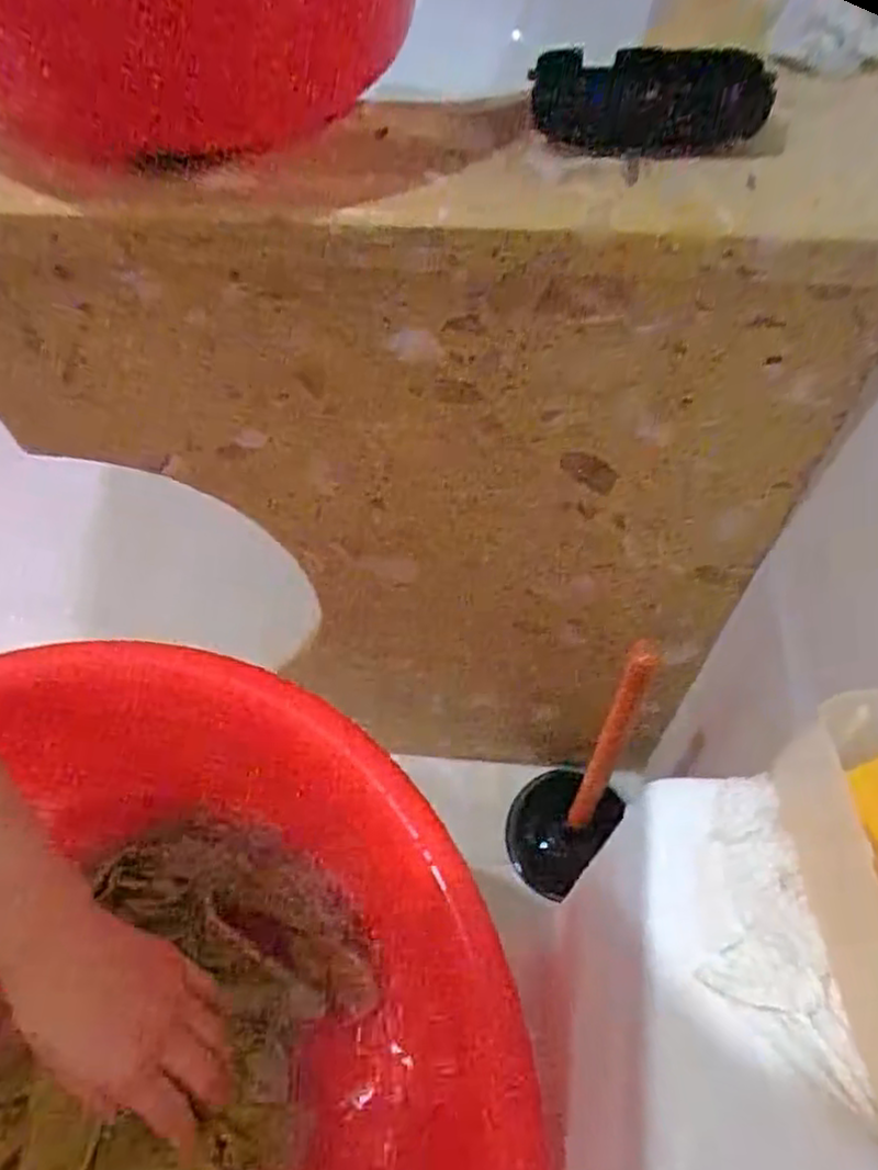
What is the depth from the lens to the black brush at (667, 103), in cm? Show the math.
Edges: (530, 103), (774, 103)
Real size parallel to the image plane ≈ 11.5 cm
Size in pixels = 774 - 530 = 244 px
Focal length ≈ 780 px
Depth = focal length * real size / size in pixels = 780 * 11.5 / 244 = 36.8 cm
